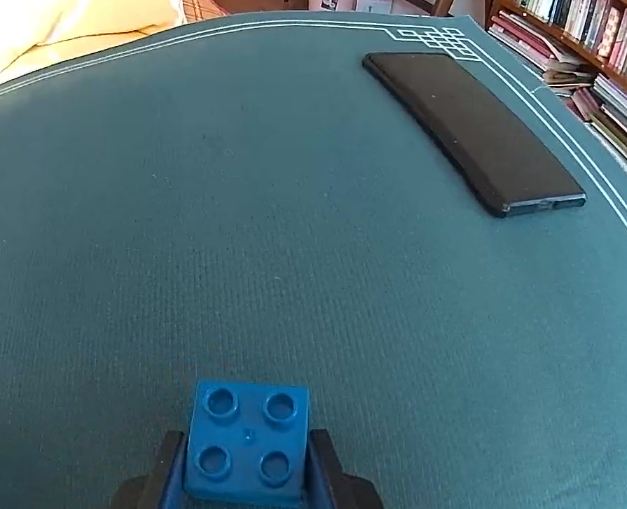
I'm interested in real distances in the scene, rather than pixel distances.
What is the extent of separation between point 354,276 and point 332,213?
0.034m

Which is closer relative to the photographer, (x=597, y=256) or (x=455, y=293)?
(x=455, y=293)

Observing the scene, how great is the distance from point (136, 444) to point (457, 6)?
2024 mm

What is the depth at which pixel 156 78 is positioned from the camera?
10.76 inches

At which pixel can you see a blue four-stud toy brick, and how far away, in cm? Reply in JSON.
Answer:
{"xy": [245, 440], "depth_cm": 9.9}

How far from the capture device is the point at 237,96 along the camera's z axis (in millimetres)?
254

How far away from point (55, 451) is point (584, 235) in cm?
26.2

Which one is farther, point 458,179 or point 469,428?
point 458,179

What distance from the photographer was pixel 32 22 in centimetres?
44.1

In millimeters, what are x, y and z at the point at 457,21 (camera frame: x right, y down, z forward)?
(156, -247, 386)

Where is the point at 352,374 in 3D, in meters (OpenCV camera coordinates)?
(0.014, 0.040, 0.141)

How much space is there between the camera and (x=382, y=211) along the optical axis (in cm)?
19.4

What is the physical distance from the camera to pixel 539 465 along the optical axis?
0.406 feet

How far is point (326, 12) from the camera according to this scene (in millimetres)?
373

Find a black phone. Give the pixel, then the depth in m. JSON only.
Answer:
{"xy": [471, 129], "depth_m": 0.235}

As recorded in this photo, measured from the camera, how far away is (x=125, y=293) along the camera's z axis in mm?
157

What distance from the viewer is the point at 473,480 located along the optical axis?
120 millimetres

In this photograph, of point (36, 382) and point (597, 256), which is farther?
point (597, 256)

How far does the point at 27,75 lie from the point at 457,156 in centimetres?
36.2
